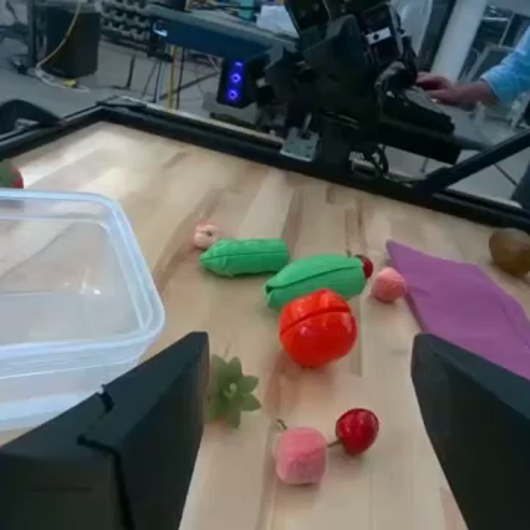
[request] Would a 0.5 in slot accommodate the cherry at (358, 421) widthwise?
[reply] no
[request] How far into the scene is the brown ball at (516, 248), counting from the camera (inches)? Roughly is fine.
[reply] Depth: 20 in.
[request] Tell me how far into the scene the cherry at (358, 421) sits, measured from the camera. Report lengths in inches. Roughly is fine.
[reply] Somewhere near 10 in.
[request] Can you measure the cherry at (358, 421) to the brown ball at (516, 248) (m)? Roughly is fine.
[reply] They're about 0.33 m apart.
